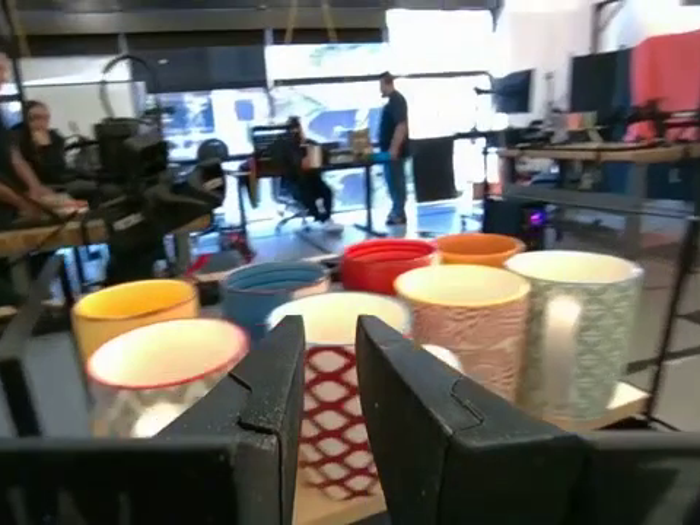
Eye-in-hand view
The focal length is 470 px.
From the tips of the fingers, how far forward along the approach axis is the green-patterned mug located at (584, 283)?

roughly 17.9 cm

What left-right shift would put the TCP in line with the green-patterned mug located at (584, 283)?

17.3 cm to the right

